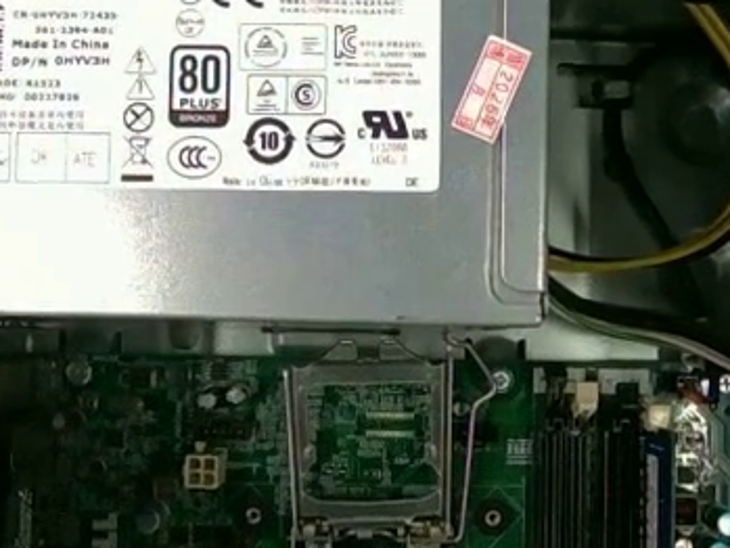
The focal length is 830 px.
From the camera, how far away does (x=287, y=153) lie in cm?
12.3

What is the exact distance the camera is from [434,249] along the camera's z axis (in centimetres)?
12.1

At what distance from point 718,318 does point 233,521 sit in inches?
6.74

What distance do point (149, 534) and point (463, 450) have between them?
0.10 metres

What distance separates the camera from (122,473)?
0.26 metres

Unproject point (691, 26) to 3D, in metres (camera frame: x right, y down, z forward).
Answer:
(0.103, -0.078, 0.259)

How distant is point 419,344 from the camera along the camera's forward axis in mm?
261

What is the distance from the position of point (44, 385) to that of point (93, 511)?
4.2cm

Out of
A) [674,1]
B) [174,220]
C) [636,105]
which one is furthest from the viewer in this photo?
[636,105]

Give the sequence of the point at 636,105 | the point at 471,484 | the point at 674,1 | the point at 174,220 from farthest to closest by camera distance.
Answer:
1. the point at 636,105
2. the point at 471,484
3. the point at 674,1
4. the point at 174,220

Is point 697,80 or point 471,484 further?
point 697,80

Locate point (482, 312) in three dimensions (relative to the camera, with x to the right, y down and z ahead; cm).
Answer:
(1.7, 0.6, 12.1)

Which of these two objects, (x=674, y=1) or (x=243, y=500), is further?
(x=243, y=500)

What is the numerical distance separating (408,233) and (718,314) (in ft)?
0.61

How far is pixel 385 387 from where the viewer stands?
26.0cm

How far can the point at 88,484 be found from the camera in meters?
0.26

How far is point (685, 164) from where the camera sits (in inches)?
10.86

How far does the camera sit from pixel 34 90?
124mm

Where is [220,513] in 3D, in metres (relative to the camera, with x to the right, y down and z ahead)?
(-0.045, 0.075, 0.258)

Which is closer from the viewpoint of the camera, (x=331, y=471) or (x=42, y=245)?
(x=42, y=245)

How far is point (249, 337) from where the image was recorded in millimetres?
267
